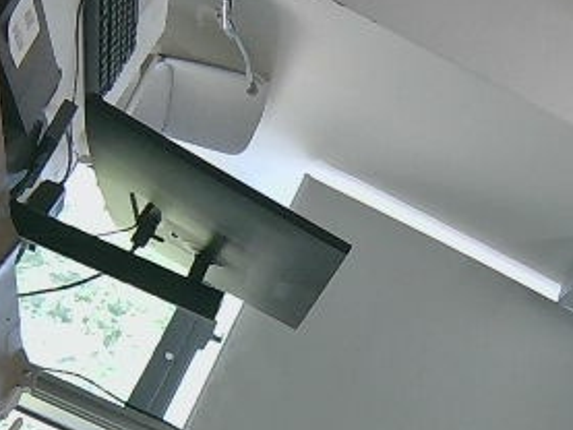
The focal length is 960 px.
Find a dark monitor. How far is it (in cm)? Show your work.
Location: (251, 247)
Edges: (92, 155), (321, 289)
Size in pixels = √((321 - 92)² + (289 - 155)²) = 265 px
Physical size ≈ 31.0 cm
Distance = focal length × physical size / size in pixels = 960 × 31.0 / 265 = 112.3 cm
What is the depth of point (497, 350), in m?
2.873
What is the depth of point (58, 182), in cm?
150.5
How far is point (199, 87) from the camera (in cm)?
249.4
